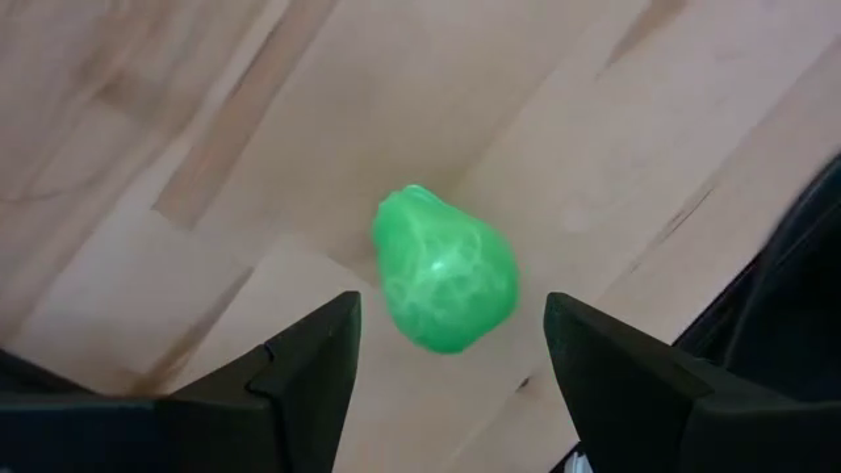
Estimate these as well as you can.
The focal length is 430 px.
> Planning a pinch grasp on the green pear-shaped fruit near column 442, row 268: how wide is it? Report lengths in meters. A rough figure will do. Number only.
0.04
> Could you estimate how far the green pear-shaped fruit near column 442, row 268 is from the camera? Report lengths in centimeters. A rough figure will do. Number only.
13
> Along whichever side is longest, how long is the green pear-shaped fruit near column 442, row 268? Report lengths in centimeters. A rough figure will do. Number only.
6
